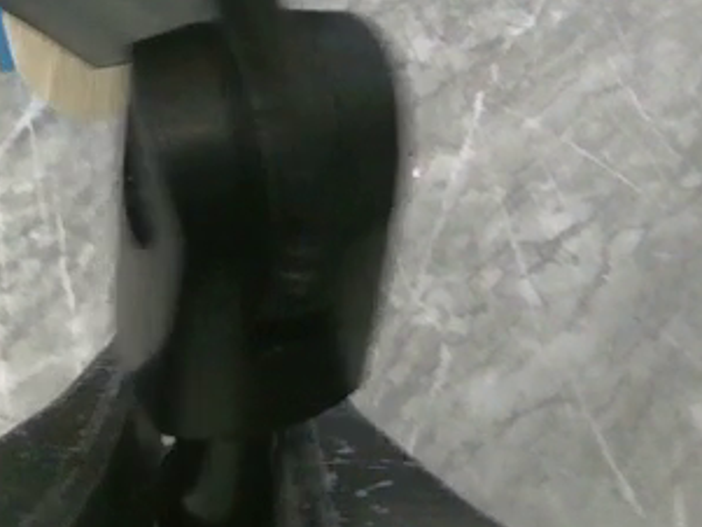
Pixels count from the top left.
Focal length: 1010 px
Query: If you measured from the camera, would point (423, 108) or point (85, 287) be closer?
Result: point (85, 287)
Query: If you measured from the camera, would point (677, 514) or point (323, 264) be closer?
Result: point (323, 264)
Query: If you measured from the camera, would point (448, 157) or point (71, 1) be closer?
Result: point (71, 1)
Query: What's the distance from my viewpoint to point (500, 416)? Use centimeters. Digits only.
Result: 31.6
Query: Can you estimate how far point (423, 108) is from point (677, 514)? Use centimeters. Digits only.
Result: 16.0
